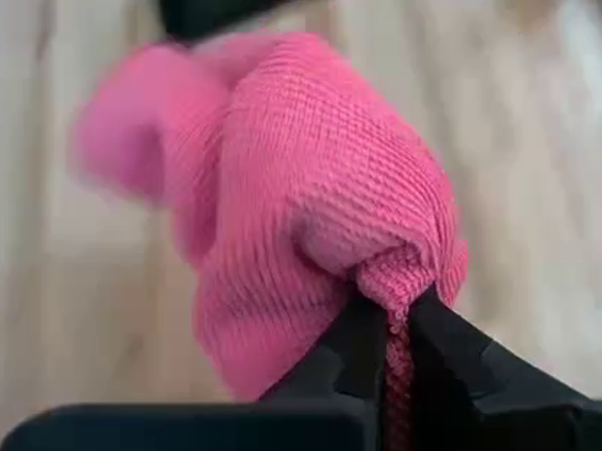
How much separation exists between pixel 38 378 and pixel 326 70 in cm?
18.3

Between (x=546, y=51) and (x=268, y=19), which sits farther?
(x=546, y=51)

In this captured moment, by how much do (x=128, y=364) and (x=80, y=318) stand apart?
0.029 metres

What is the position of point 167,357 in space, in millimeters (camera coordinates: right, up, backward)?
(-62, -62, -227)

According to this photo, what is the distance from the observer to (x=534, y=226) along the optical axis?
1.169 feet

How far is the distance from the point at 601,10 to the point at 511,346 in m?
0.463

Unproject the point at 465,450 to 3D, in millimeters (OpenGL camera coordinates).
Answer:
(21, -29, -59)

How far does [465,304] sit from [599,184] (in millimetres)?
220

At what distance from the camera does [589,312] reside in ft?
1.148

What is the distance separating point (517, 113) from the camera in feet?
1.299

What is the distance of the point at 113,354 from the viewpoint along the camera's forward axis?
0.219 metres

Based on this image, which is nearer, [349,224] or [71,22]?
[349,224]

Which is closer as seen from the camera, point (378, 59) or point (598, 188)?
point (378, 59)

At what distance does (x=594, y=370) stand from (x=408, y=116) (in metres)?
0.238

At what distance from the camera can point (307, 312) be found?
0.094 meters

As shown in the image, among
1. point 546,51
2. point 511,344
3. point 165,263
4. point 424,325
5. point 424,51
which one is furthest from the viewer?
point 546,51

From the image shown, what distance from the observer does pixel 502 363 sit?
6.4 cm

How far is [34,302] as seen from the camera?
21.5 centimetres

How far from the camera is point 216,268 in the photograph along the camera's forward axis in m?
0.095

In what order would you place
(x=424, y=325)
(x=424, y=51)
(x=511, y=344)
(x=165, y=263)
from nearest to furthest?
(x=424, y=325) < (x=165, y=263) < (x=511, y=344) < (x=424, y=51)

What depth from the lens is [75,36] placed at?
0.263 meters

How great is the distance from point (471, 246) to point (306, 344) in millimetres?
257

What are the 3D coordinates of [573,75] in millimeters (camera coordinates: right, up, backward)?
(281, 155, -454)
